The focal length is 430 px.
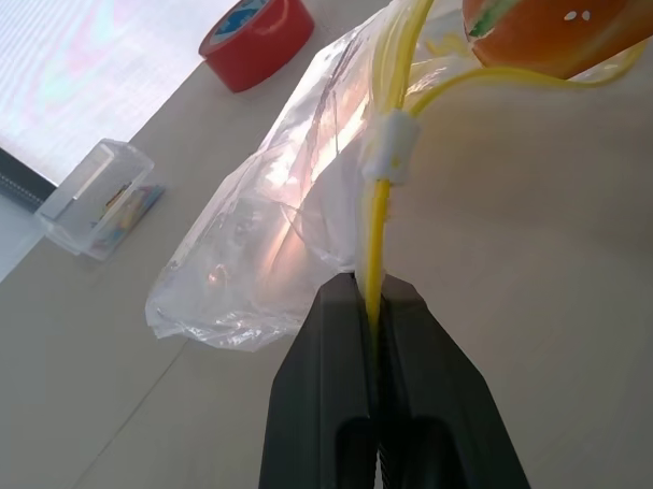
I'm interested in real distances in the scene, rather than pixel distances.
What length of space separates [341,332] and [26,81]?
2.780 feet

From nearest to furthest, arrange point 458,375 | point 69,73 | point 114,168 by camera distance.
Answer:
point 458,375 < point 114,168 < point 69,73

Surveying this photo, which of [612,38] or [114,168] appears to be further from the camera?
[114,168]

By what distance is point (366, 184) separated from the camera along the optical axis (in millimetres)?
80

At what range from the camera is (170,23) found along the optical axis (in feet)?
2.38

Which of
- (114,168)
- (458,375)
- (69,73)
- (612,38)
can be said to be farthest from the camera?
(69,73)

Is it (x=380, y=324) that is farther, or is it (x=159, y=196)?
(x=159, y=196)

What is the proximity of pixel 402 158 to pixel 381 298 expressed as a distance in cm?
2.6

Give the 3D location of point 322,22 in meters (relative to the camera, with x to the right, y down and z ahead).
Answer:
(-0.005, -0.247, 0.470)

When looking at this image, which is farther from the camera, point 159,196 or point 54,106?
point 54,106

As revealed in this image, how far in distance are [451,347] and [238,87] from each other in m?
0.47

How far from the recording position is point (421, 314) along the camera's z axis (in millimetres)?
73

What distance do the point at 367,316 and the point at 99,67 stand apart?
0.82 meters

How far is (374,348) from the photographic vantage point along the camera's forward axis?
75 mm

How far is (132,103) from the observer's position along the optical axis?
74.9 cm

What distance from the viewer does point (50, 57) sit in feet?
2.27

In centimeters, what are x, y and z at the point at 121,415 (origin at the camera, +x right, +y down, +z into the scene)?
(-12.6, 10.5, 25.4)

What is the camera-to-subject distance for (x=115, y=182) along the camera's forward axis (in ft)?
1.31

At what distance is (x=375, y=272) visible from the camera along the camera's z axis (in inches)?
3.09

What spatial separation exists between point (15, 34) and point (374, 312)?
2.783ft

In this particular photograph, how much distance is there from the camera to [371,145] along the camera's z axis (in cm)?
8.0

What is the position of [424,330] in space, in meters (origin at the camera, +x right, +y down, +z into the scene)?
(0.016, 0.014, 0.071)

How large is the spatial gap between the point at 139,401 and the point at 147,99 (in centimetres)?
64.9
